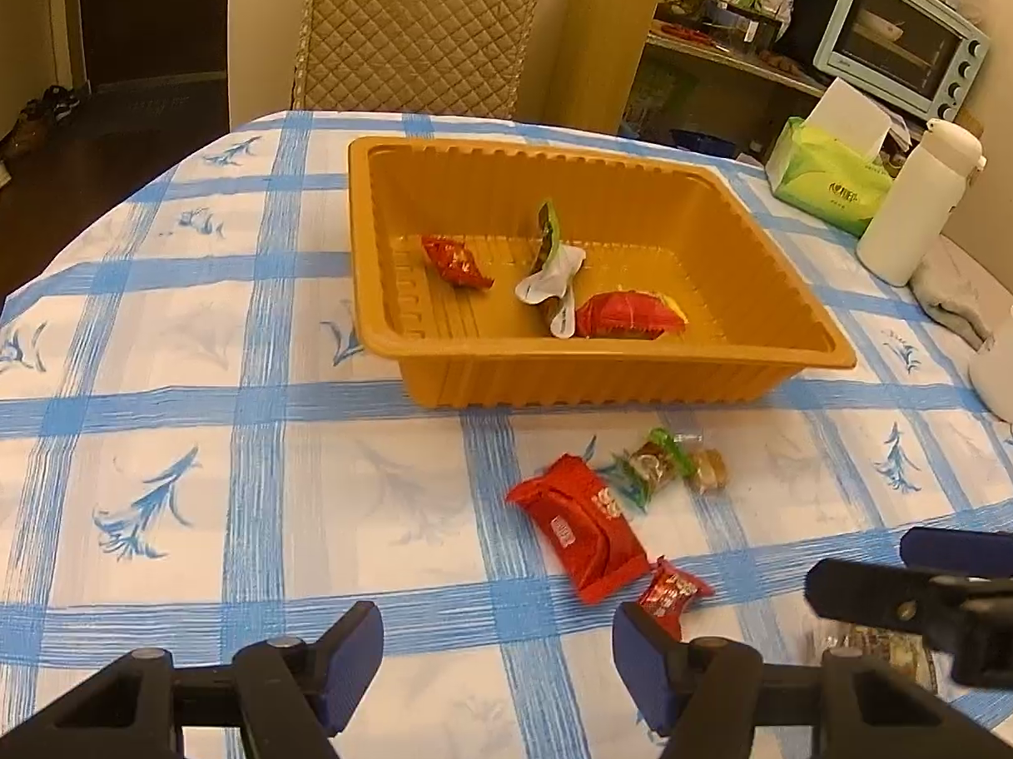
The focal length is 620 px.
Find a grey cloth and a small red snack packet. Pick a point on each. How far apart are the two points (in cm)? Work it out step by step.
Grey cloth: at (939, 283), depth ≈ 51.5 cm
Small red snack packet: at (573, 508), depth ≈ 26.4 cm
Gap in the image plane ≈ 47.8 cm
Depth gap = 51.5 - 26.4 = 25.1 cm
Total distance = √(gap in the image plane² + depth gap²) = √(47.8² + 25.1²) = 54.0 cm
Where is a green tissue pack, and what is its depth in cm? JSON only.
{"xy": [814, 174], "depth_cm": 55.4}
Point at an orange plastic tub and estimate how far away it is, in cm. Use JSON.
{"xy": [657, 226], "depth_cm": 44.2}
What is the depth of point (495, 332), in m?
0.361
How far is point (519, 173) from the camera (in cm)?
39.4
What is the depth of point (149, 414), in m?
0.282
